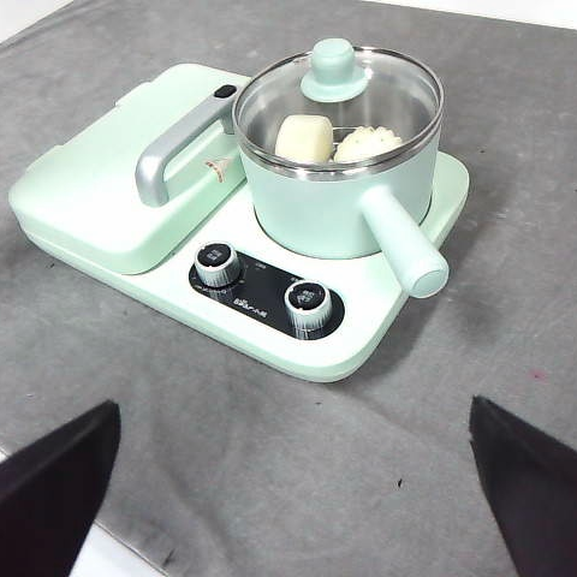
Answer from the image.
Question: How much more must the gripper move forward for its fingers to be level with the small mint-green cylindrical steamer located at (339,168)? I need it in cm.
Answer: Looks like 26.0 cm.

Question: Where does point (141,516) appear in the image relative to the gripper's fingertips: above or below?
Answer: Point (141,516) appears below the gripper's fingertips in the image.

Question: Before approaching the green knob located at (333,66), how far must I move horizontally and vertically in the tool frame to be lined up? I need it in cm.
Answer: It's 2.6 cm to the right and 7.8 cm up in the gripper's frame.

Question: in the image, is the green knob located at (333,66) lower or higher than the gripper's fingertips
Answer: In the image, the green knob located at (333,66) appears higher than the gripper's fingertips.

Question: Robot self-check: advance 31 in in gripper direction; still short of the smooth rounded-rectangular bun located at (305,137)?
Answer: no

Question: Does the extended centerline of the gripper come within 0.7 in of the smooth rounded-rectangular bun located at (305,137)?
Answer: no

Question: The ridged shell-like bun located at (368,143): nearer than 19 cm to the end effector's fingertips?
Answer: no

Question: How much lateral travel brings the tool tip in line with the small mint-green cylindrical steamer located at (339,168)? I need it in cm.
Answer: Close to 3.0 cm to the right.

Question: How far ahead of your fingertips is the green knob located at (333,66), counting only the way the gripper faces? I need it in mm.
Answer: It's 297 mm.

